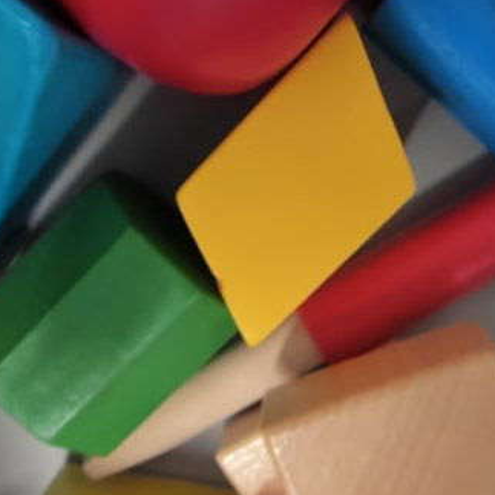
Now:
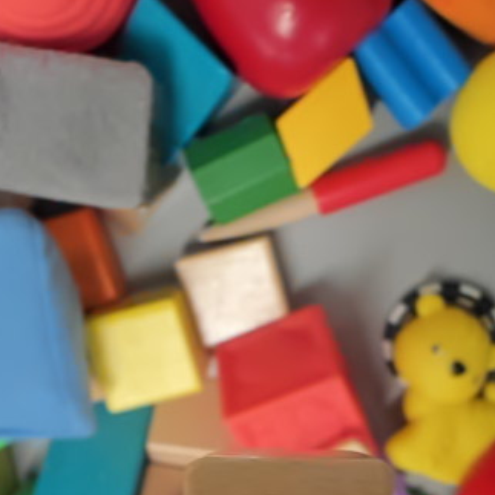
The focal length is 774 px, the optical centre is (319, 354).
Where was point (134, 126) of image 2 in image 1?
out of view
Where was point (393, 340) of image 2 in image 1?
out of view
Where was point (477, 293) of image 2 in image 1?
out of view
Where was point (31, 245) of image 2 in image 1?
out of view
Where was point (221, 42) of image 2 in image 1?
out of view
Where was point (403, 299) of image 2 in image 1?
out of view
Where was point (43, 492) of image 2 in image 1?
out of view
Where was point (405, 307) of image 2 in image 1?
out of view
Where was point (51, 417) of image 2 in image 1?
out of view
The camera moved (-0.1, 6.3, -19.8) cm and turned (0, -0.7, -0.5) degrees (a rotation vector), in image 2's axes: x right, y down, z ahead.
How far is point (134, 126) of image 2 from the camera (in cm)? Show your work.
Match in image 1: out of view, so can't triangulate
Estimated depth ≈ 28.0 cm
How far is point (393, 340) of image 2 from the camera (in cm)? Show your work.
Match in image 1: out of view, so can't triangulate
Estimated depth ≈ 38.7 cm
